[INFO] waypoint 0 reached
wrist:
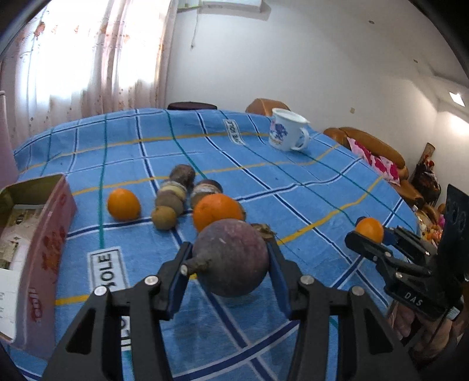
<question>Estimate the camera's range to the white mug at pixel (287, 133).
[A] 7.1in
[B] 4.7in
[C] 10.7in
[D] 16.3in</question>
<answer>[D]</answer>
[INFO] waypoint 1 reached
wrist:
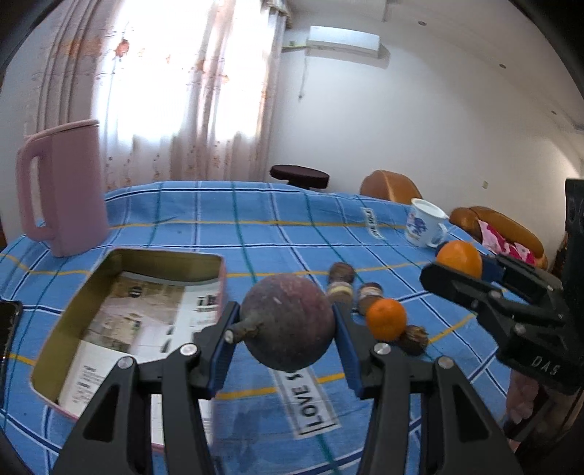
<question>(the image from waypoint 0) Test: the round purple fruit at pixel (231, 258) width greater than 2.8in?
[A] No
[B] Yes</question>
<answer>[A]</answer>
